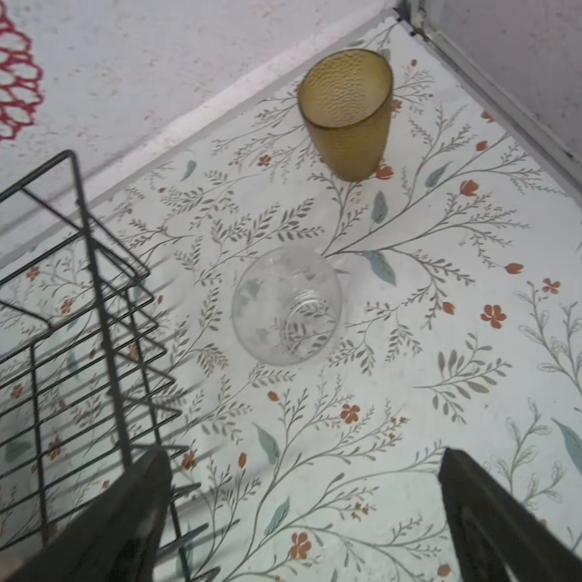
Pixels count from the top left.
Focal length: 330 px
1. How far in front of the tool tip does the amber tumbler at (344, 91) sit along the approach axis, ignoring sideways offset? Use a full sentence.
The forward offset of the amber tumbler at (344, 91) from the gripper's fingertips along the tool axis is 10.0 inches.
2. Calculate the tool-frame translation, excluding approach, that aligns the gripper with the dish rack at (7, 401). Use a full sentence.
The alignment correction needed for the dish rack at (7, 401) in the gripper's own frame is 12.0 inches to the left and 6.5 inches down.
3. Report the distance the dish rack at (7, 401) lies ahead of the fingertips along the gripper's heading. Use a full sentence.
The gripper's remaining advance to be level with the dish rack at (7, 401) is 7.4 inches.
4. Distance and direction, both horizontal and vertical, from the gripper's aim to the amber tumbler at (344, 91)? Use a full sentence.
Pointing the fingers straight at the amber tumbler at (344, 91) calls for a shift of 1.4 inches to the right and 3.9 inches up.
